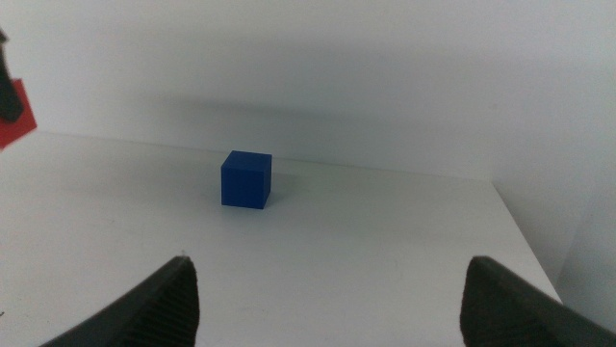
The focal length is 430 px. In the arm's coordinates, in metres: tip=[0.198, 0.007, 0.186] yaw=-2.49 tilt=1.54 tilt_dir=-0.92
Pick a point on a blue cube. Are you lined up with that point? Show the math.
Blue cube: pixel (244, 180)
Going straight down, the gripper lands: below the image
Offset right in the image ≈ -0.072 m
Offset up in the image ≈ 0.363 m
Image right, in the arm's axes = (cos(yaw), sin(yaw)) = (cos(-2.49), sin(-2.49)) = (-0.795, -0.606)
Image up, in the arm's axes = (-sin(yaw), cos(yaw)) = (0.606, -0.795)
Move = offset right × image right + offset up × image up = -0.072 × (-0.795, -0.606) + 0.363 × (0.606, -0.795) = (0.277, -0.245) m
Target = tip + move = (0.198, 0.007) + (0.277, -0.245) = (0.475, -0.238) m
Length of the move = √(0.277² + (-0.245)²) = 0.370 m
Lined up (within 0.02 m)? 0.370 ≥ 0.02, so no
